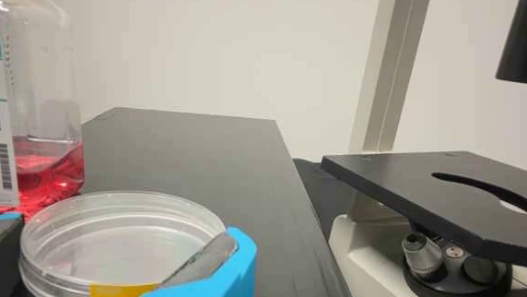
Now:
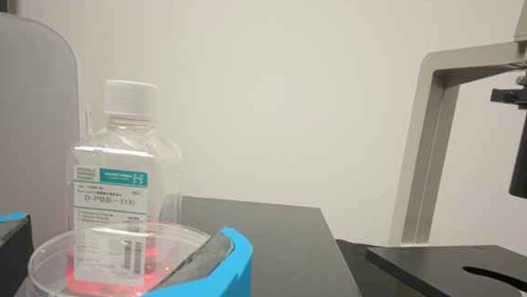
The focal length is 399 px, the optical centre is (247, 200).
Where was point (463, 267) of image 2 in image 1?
[433, 174]
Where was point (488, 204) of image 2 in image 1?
[449, 118]
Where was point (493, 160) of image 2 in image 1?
[458, 70]
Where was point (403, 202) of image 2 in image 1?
[366, 102]
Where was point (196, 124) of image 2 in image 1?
[134, 26]
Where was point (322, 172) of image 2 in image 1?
[280, 85]
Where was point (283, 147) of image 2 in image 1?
[236, 55]
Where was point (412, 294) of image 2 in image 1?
[372, 208]
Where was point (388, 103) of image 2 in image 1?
[352, 3]
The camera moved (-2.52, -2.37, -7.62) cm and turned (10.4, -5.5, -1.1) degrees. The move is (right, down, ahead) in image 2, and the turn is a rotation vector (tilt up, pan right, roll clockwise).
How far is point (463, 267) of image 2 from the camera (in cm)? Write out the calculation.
Match in image 1: (433, 174)
Lens distortion: small
With the camera's turn undone = (433, 174) rotated by (-10.4, 5.5, 1.1) degrees = (483, 251)
Shift in x = 483 - 463 = 20 px
Pixels from centre = 483 - 247 = 236 px
Depth = (focal length * move right - pixels from centre * move ahead) / shift = (399 * (-2.52) - 236 * (-7.62)) / 20 = (-1005.48 - (-1798.32)) / 20 = 792.84 / 20 = 39.6 cm
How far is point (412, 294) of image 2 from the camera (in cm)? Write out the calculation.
Match in image 1: (372, 208)
Lens distortion: small
With the camera's turn undone = (372, 208) rotated by (-10.4, 5.5, 1.1) degrees = (418, 286)
Shift in y = 286 - 294 = -8 px, too small to triangulate
Depth ≈ 42.9 cm
